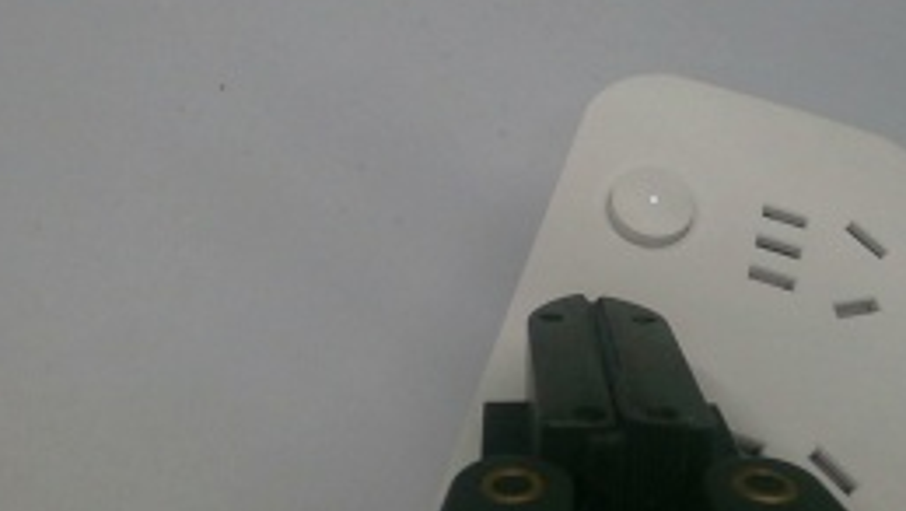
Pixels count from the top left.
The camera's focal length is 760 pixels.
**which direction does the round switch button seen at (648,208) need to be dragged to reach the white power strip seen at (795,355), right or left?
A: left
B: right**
B: right

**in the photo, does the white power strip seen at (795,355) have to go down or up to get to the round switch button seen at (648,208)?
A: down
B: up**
B: up

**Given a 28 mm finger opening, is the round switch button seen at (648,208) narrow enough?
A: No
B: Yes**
B: Yes

